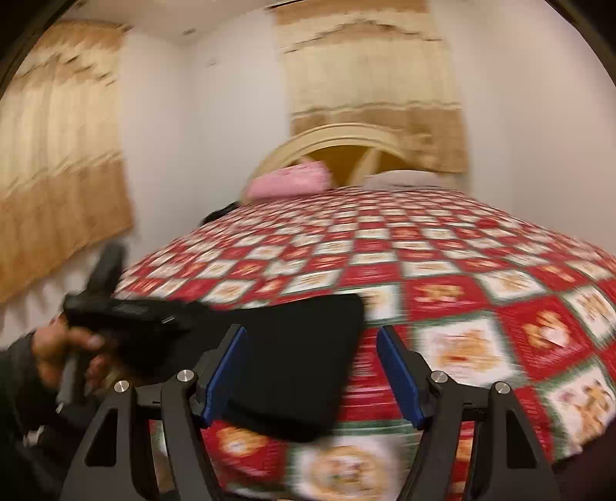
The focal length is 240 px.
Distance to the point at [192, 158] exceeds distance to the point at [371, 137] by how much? 42.0 cm.
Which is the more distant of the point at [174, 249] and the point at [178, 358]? The point at [174, 249].
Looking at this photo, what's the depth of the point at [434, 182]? 141.2 cm.
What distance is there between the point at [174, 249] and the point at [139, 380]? 70.7 cm.
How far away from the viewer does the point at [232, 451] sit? 13.7 cm.
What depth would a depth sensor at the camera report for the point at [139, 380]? 21.4 cm.
